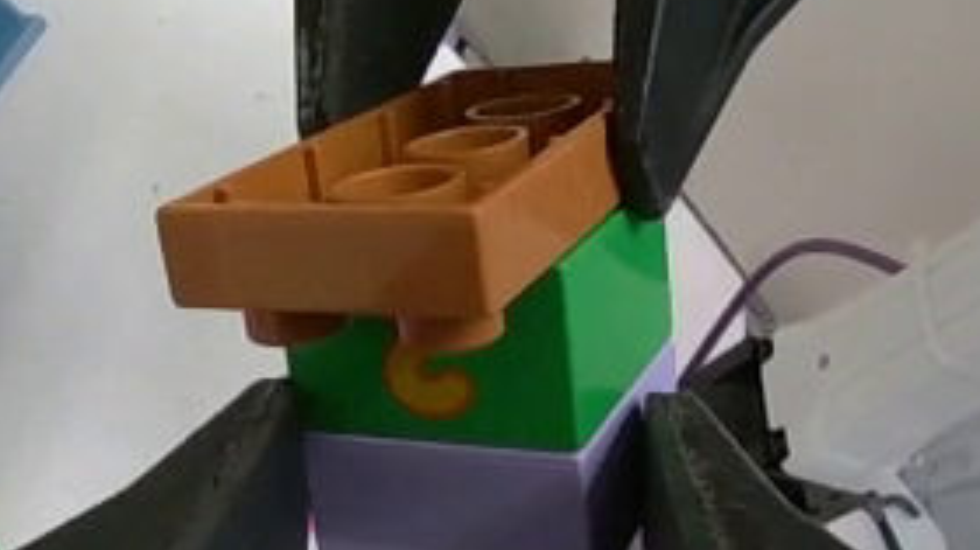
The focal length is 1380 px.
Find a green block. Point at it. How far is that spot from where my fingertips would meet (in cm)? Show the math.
Where the fingertips would meet: pixel (473, 420), depth ≈ 14.9 cm
Green block: pixel (586, 331), depth ≈ 13.3 cm
Ahead = object depth - fingertip depth = 13.3 - 14.9 = -1.6 cm
Right of the fingertips ≈ 1.1 cm
Down from the fingertips ≈ -1.0 cm
Total distance = sqrt(ahead^2 + right^2 + down^2) = sqrt((-1.6)^2 + 1.1^2 + (-1.0)^2) = 2.2 cm
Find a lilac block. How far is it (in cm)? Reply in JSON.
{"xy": [523, 534], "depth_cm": 13.9}
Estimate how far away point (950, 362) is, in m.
0.517
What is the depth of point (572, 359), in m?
0.130
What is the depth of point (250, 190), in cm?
12.9
